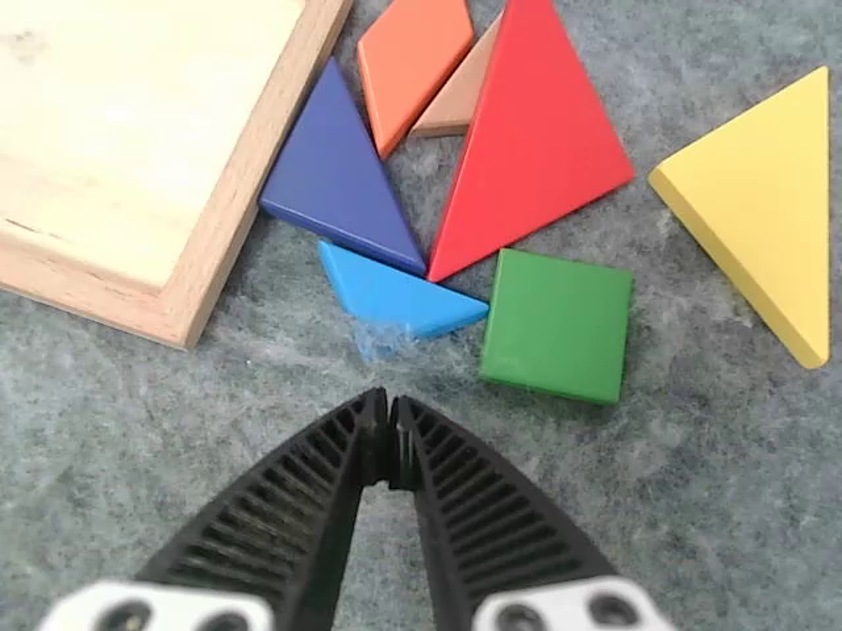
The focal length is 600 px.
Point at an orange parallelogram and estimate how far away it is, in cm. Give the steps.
Position in the image: (411, 62)
Opposite edges: (365, 33), (438, 89)
Span in the image = sqrt((438 - 365)^2 + (89 - 33)^2) = 92 px
True span ≈ 2.7 cm
Distance = focal length * true span / span in the image = 600 * 2.7 / 92 = 17.6 cm
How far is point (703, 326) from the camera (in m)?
0.163
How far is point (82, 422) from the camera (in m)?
0.145
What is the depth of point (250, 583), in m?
0.078
